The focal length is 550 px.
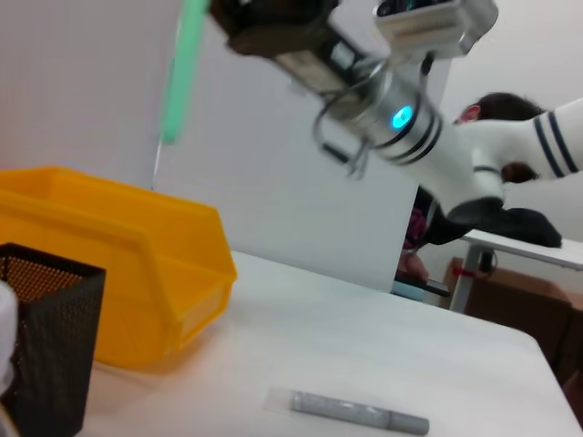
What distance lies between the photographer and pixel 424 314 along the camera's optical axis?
746 mm

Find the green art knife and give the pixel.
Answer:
(182, 68)

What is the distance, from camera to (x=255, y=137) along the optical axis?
2.776 ft

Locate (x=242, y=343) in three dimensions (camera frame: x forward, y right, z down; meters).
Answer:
(0.541, -0.042, 0.120)

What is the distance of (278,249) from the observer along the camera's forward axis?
2.839 feet

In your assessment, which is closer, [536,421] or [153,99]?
[536,421]

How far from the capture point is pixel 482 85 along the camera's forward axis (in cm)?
262.0

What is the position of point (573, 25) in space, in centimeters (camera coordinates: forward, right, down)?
(251.7, 129.5, -87.9)

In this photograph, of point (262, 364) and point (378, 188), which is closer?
point (262, 364)

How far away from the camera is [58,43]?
589mm

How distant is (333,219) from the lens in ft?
2.76

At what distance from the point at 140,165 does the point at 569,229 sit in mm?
2430

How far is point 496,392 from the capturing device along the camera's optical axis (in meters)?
0.56

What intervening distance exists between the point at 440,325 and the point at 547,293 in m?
2.18

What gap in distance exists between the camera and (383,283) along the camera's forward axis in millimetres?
842

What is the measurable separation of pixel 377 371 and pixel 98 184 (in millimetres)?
335

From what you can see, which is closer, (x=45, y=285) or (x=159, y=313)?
(x=45, y=285)

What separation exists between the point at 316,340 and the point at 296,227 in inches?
11.45
